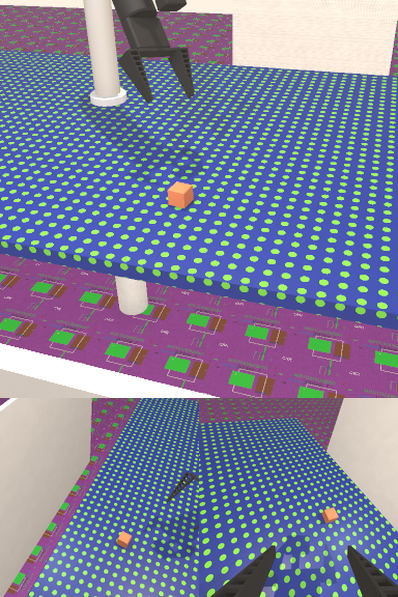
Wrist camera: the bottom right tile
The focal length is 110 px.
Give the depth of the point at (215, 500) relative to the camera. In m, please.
0.31 meters.

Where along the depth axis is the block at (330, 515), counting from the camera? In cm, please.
28 centimeters.

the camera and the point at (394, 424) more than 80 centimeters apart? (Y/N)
N.

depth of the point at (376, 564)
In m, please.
0.25 meters.

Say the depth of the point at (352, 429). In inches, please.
26 inches.

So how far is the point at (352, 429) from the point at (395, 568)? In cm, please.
76 centimeters.

